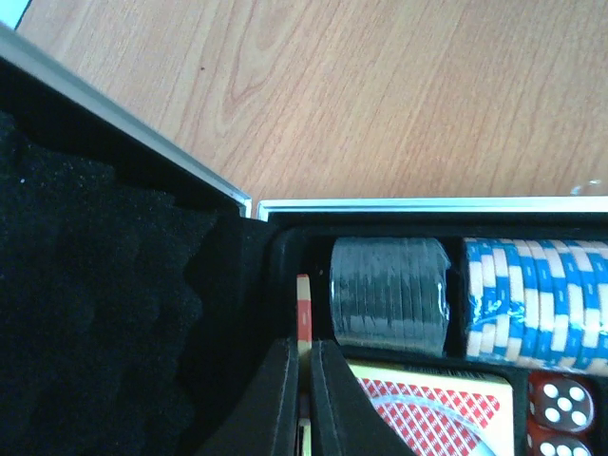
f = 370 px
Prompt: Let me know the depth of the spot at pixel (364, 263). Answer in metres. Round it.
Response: about 0.12m

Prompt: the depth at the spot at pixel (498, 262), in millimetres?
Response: about 107mm

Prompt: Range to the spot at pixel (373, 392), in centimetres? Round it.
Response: about 12cm

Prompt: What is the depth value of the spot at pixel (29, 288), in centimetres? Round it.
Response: about 7cm

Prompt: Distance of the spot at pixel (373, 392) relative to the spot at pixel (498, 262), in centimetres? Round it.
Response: about 6cm

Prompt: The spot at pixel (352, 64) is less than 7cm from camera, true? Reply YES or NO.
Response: NO

